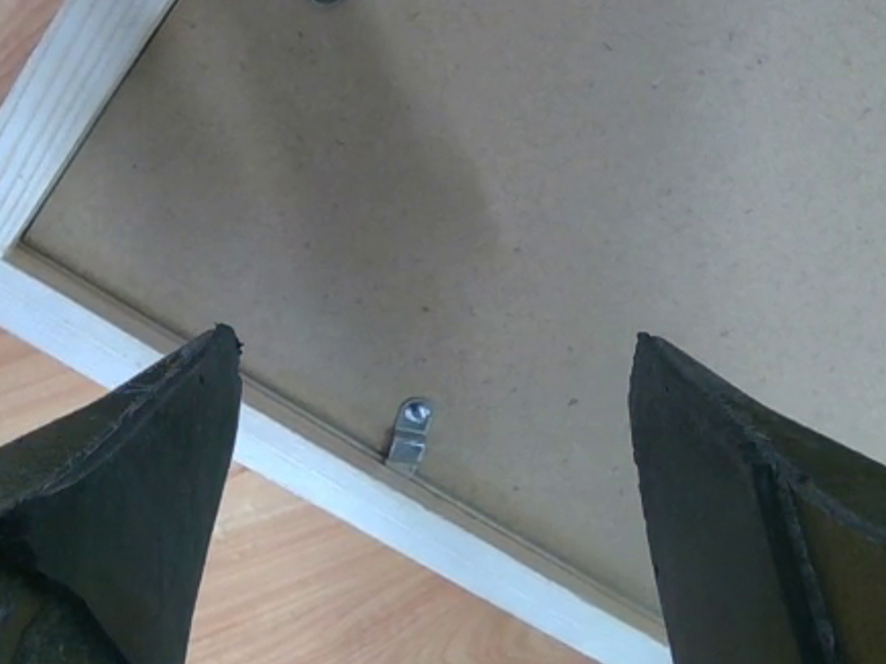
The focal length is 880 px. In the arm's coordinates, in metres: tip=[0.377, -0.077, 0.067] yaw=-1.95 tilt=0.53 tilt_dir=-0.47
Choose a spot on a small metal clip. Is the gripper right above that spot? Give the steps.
Small metal clip: at (408, 438)
Where the gripper would land: (418, 238)
Gap right in the picture ≈ -0.002 m
Gap up in the picture ≈ -0.054 m
Picture right, in the arm's axes = (cos(yaw), sin(yaw)) = (cos(-1.95), sin(-1.95)) = (-0.370, -0.929)
Picture up, in the arm's axes = (-sin(yaw), cos(yaw)) = (0.929, -0.370)
Move = gap right × picture right + gap up × picture up = -0.002 × (-0.370, -0.929) + (-0.054) × (0.929, -0.370) = (-0.049, 0.022) m
Target = tip + move = (0.377, -0.077) + (-0.049, 0.022) = (0.328, -0.055) m
Distance to move = √((-0.049)² + 0.022²) = 0.054 m
Lined up (within 0.02 m)? 0.054 ≥ 0.02, so no
